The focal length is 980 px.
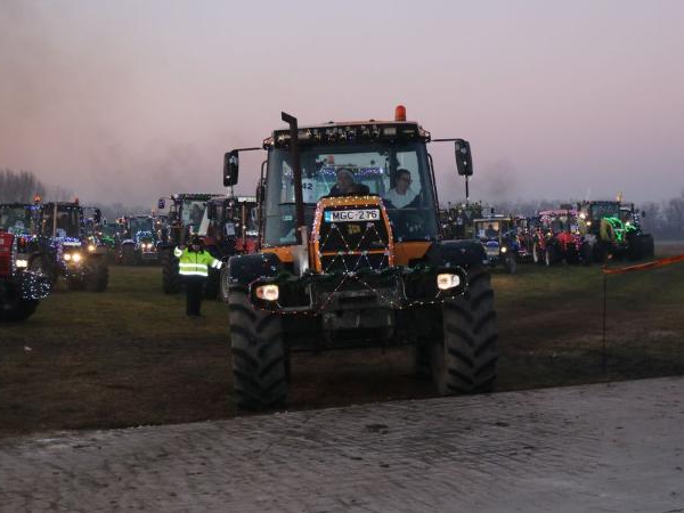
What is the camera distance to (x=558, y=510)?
5359 millimetres

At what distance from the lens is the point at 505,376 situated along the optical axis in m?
11.2

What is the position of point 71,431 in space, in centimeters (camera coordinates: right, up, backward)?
(-220, -142, -793)

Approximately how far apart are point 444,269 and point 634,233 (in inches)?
1410

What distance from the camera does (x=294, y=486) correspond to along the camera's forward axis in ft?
19.6

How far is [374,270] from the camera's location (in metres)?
8.93

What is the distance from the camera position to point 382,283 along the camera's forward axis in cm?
891

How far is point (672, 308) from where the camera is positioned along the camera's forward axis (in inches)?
798

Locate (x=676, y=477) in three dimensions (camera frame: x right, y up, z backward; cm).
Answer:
(204, -135, -599)

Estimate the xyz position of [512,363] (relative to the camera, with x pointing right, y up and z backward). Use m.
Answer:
(2.15, -1.34, -12.36)

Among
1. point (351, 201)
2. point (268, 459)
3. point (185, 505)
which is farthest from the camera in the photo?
point (351, 201)

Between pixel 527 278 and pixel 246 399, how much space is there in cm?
2403

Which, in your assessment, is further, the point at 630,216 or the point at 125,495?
the point at 630,216

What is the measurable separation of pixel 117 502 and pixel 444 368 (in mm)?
4510

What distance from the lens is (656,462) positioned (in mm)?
6369

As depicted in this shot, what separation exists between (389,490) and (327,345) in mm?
3508

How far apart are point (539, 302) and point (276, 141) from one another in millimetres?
13362

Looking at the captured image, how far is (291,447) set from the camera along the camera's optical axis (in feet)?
23.0

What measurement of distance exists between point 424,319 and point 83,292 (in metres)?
18.3

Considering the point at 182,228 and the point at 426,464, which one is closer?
the point at 426,464

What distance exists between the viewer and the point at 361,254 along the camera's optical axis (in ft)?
30.7

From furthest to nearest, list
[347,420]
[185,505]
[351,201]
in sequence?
[351,201]
[347,420]
[185,505]

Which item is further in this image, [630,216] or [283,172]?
[630,216]
